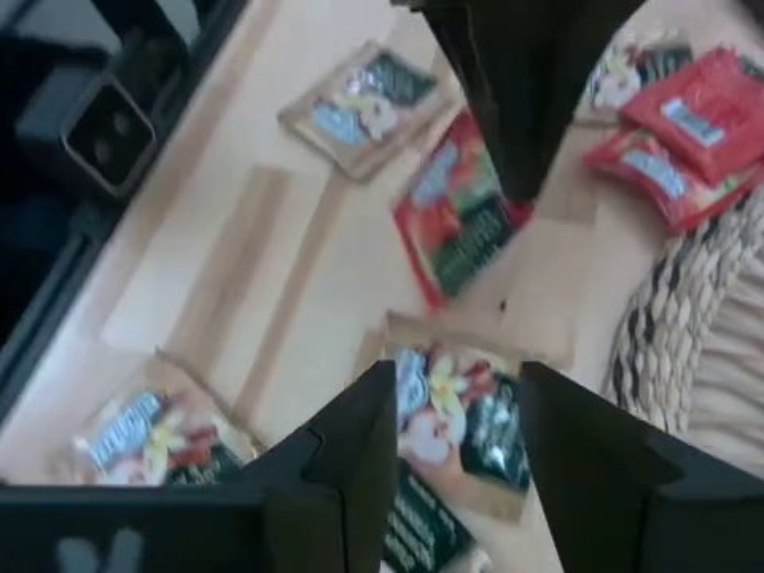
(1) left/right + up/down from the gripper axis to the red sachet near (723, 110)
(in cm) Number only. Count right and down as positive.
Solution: [+14.2, -5.1]
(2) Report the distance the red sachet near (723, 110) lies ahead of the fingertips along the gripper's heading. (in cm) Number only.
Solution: 16.9
